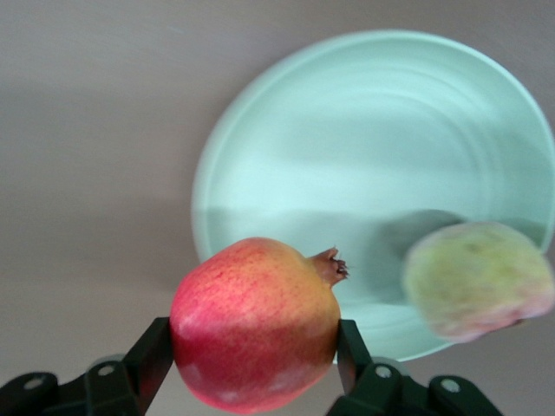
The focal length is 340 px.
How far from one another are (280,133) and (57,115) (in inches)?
5.87

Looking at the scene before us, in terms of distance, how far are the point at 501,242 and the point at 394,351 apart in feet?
0.39

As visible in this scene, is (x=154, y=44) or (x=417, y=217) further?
(x=417, y=217)

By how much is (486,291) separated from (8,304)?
35.2 cm

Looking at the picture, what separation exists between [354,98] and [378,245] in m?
0.10

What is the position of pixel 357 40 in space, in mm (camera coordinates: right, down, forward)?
(43, -94, 185)

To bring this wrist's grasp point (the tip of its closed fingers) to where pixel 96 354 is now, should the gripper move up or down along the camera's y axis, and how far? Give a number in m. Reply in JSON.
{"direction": "down", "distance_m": 0.067}

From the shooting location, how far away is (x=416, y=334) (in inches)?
10.11

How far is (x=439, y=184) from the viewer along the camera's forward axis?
22.6 cm

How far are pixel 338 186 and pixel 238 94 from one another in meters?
0.09

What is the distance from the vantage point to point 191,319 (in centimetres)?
13.0

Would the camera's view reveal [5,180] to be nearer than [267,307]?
No

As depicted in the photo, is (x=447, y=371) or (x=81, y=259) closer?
(x=81, y=259)

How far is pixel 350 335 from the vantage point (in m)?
0.13

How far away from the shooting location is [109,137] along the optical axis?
225 mm

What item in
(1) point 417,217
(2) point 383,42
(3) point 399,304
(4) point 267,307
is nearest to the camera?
(4) point 267,307

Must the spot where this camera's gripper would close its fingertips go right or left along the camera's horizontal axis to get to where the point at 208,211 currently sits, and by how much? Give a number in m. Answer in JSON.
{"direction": "left", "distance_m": 0.037}

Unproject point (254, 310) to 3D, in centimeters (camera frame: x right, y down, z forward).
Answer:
(-0.9, 3.8, 12.5)

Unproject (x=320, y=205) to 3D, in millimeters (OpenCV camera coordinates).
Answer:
(28, -2, 234)

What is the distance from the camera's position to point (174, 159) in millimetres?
229

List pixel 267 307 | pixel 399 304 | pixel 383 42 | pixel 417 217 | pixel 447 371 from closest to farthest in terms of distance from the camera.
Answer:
pixel 267 307, pixel 383 42, pixel 417 217, pixel 399 304, pixel 447 371

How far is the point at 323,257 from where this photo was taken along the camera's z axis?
0.503ft

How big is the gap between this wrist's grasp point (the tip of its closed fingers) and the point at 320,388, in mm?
169

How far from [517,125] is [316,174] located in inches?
4.93

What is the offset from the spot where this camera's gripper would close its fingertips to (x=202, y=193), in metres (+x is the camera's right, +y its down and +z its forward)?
(-0.040, -0.070, 0.056)

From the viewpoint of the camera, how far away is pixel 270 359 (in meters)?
0.12

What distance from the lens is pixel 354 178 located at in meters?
0.23
